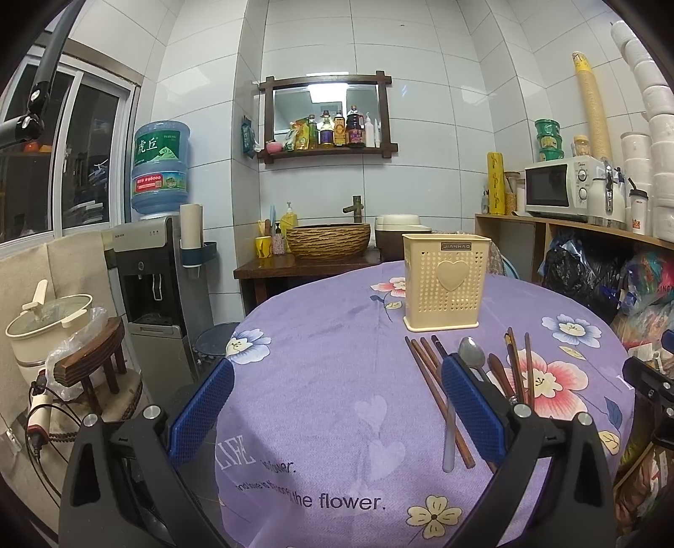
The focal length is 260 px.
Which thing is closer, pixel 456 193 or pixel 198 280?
pixel 198 280

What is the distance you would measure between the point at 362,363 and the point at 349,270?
688 mm

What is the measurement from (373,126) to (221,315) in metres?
1.24

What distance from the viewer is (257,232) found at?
4.357ft

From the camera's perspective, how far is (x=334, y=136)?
3.983 ft

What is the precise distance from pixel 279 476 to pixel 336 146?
4.518 ft

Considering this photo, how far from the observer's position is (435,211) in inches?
54.82

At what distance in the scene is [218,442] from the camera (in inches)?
8.36

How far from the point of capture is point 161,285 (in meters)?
0.81

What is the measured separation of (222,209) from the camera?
1.00 m

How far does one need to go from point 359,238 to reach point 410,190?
555 millimetres

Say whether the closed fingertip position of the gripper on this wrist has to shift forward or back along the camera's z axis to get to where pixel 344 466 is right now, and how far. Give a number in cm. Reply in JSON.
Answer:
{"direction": "forward", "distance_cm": 4.4}

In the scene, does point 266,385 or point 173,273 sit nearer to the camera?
point 266,385

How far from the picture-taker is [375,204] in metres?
1.39

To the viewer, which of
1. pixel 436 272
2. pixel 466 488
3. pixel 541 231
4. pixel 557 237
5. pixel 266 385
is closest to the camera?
pixel 466 488

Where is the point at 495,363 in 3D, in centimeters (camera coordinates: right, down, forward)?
(20.4, 10.4, 27.9)

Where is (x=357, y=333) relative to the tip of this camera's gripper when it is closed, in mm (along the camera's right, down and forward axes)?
(32, 47, 284)

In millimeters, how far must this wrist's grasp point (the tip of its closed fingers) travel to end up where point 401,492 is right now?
133

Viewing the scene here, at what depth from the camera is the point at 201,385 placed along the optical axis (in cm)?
7.9

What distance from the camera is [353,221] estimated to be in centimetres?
140.6

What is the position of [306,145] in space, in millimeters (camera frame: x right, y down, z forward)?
(-168, -724, 1217)

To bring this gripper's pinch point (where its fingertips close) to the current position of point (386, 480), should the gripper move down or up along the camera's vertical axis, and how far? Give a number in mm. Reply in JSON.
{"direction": "down", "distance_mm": 120}

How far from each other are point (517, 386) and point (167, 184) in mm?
1143

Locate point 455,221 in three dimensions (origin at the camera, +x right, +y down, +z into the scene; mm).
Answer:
(699, -371, 1405)

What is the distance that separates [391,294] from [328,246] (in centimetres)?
48.8

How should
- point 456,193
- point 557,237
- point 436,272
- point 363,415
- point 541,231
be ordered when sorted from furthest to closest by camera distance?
point 456,193
point 541,231
point 557,237
point 436,272
point 363,415

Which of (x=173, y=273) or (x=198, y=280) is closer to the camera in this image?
(x=173, y=273)
